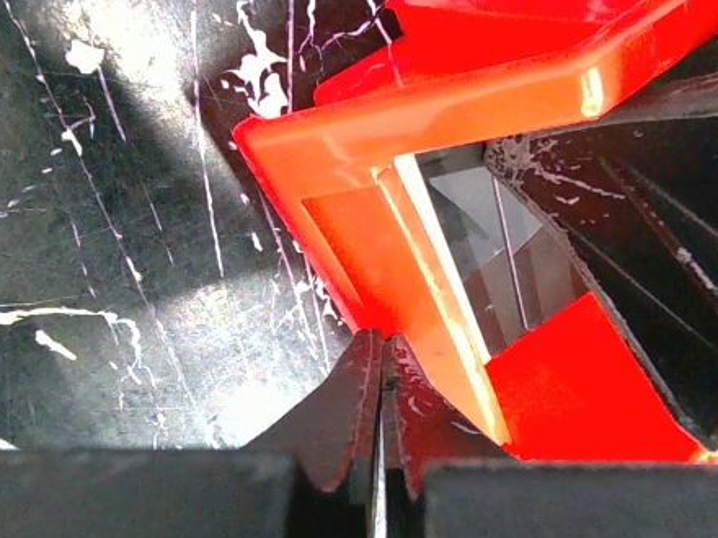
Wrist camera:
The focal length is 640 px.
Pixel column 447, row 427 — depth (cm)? about 8.8 centimeters
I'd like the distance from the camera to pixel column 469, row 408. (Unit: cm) about 15.4 centimeters
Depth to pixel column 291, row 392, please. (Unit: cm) about 18.6 centimeters
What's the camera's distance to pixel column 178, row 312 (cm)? about 15.9 centimeters
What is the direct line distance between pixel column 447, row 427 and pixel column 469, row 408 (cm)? about 6.9 centimeters
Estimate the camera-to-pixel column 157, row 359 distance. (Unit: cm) about 16.2 centimeters
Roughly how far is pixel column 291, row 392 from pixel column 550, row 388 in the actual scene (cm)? about 7.5 centimeters
